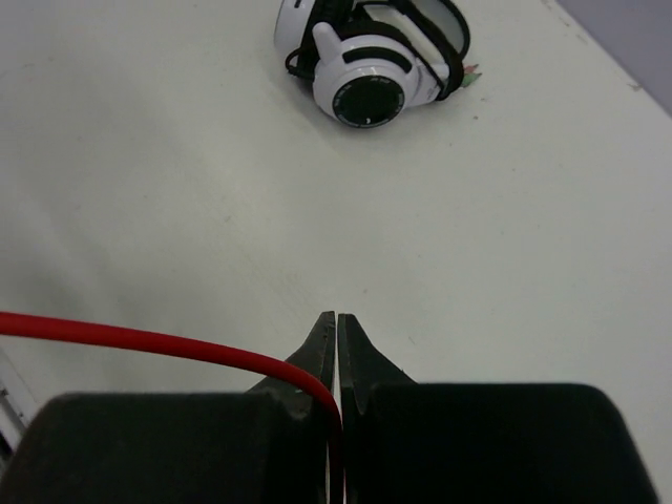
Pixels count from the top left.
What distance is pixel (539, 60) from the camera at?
48.2 cm.
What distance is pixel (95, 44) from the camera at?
41.0 cm.
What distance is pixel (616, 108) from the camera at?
48.0 cm.
